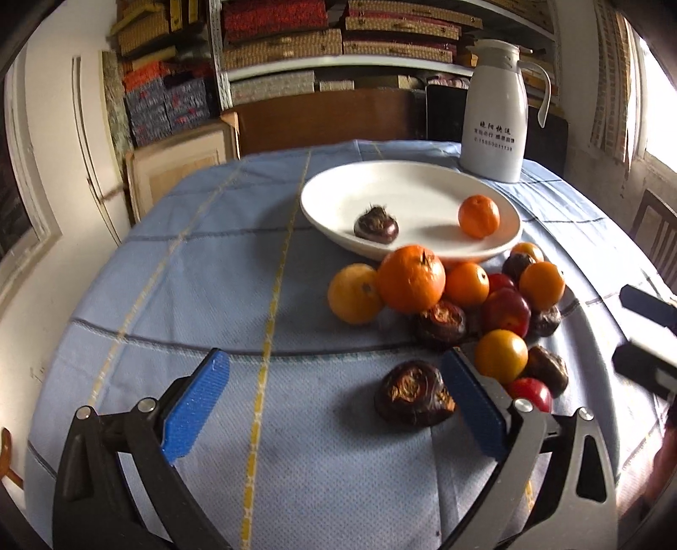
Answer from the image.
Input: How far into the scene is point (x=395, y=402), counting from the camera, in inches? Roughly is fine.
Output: It's roughly 5 inches from the lens.
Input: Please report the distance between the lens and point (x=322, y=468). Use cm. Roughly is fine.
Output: I'd estimate 11 centimeters.
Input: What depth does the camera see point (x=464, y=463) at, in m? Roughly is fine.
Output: Somewhere near 0.11 meters.
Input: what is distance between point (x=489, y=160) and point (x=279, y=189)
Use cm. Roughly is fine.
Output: Around 39 centimeters, point to point.
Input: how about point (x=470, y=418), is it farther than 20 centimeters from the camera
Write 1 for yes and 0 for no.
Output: 0
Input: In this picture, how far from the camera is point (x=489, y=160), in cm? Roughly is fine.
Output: Its depth is about 40 centimeters.
